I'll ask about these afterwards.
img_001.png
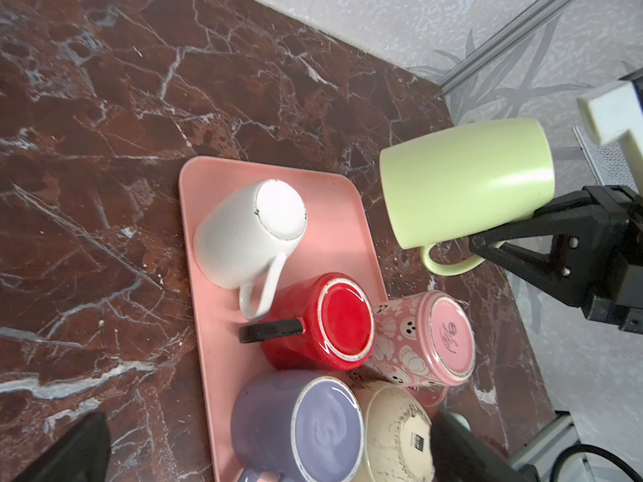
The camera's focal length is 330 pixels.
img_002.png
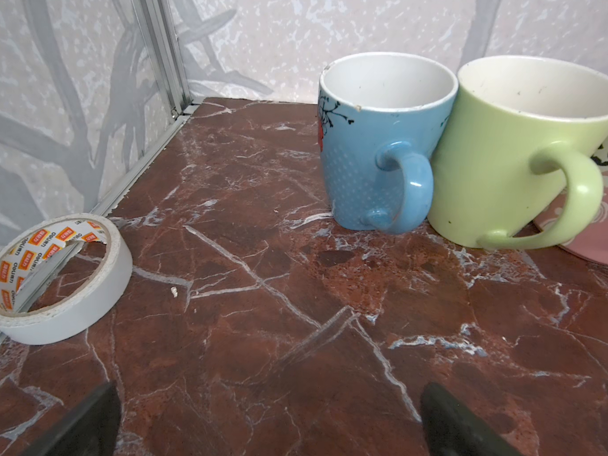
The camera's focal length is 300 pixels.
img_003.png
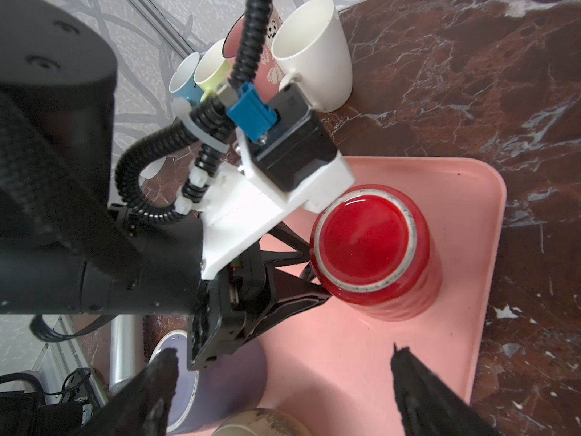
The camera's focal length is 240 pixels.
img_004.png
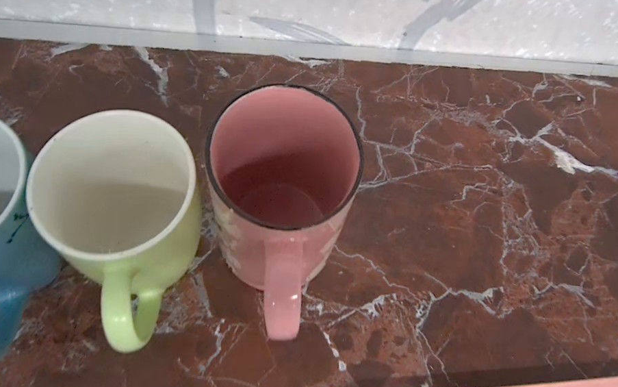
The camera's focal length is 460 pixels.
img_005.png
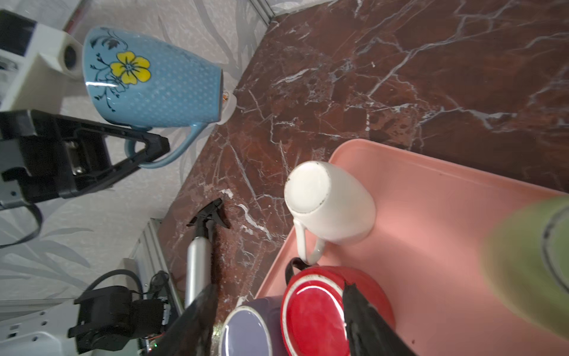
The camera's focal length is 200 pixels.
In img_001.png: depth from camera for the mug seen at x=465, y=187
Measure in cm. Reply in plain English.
The camera is 25.2 centimetres from the mug seen at x=465, y=187.
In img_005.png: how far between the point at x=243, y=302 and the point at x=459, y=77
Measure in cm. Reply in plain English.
That's roughly 42.0 centimetres.
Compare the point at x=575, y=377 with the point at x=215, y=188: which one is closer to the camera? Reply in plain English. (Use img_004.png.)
The point at x=215, y=188 sits closer.
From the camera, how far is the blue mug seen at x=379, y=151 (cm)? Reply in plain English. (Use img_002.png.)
Depth: 18.1 centimetres.
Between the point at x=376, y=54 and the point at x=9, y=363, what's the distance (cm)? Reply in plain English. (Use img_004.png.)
Approximately 37.1 centimetres.
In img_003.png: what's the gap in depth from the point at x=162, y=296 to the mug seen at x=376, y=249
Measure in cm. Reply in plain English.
The mug seen at x=376, y=249 sits 3.5 centimetres further back.
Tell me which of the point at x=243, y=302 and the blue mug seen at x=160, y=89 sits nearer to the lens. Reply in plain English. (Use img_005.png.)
Looks like the blue mug seen at x=160, y=89.
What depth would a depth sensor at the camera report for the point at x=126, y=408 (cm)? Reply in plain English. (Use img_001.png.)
Roughly 24.0 centimetres from the viewpoint.
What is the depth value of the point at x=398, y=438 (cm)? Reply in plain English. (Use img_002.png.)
Estimated at 15.7 centimetres.
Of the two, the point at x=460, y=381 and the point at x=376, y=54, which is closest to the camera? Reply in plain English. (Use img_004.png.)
The point at x=460, y=381 is closer.
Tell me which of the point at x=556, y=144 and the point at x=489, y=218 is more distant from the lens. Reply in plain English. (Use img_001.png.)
That would be the point at x=556, y=144.
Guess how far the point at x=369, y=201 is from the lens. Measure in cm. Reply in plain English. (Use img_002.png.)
Maybe 21.5 centimetres.
